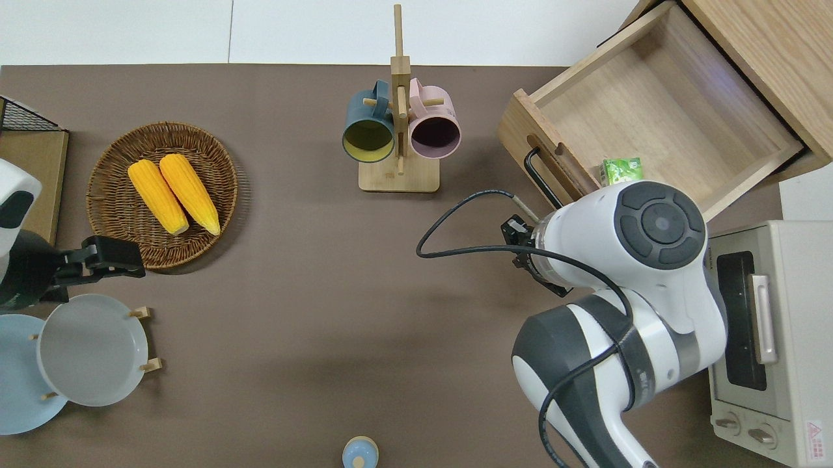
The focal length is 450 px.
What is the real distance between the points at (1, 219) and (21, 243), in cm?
4.8
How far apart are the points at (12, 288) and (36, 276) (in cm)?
1.9
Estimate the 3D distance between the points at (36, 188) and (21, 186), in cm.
1.2
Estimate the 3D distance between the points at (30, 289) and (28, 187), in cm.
9.7
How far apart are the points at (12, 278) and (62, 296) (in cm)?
16.8
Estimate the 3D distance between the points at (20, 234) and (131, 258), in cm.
9.9
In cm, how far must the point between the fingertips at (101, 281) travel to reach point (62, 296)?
4.3
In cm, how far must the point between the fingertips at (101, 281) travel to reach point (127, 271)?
7.0
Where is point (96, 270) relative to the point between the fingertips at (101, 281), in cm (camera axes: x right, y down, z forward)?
3.9, -1.8, -6.4
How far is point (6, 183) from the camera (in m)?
0.34
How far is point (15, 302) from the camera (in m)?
0.38
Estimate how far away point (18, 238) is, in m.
0.38
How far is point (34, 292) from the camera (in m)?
0.39
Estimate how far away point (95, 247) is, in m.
0.43
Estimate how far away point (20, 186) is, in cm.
34.3
